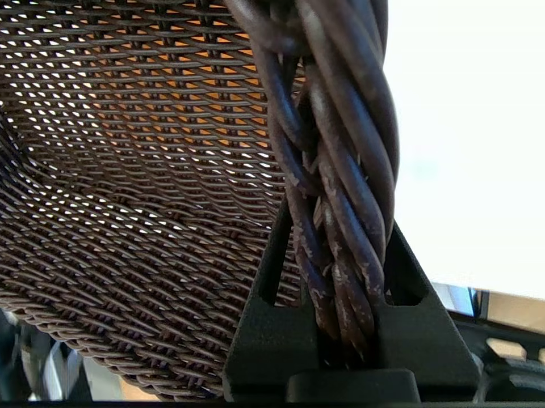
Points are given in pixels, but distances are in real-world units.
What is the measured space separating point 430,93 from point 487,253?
0.189m

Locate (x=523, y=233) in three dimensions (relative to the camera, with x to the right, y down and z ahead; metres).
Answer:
(0.267, 0.031, 0.372)

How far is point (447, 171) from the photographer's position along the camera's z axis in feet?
1.307

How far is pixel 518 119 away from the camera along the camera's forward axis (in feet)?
1.162

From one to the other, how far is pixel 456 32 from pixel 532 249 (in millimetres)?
242

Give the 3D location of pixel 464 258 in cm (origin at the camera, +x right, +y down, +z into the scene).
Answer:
(22.1, 6.3, 40.6)

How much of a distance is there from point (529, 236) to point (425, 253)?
0.109m

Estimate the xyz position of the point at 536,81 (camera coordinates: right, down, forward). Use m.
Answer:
(0.257, -0.120, 0.340)

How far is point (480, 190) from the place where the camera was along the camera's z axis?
0.385 meters

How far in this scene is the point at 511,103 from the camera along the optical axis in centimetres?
35.4

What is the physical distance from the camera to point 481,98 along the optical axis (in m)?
0.366

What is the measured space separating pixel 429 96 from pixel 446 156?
0.069 meters

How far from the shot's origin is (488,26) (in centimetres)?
35.1

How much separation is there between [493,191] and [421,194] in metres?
0.074

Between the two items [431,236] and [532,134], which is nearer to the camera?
[532,134]

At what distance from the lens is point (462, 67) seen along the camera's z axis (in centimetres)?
36.9

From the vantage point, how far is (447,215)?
40.8 centimetres

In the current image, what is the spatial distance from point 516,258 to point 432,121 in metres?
0.175

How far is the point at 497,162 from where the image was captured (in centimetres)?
37.1
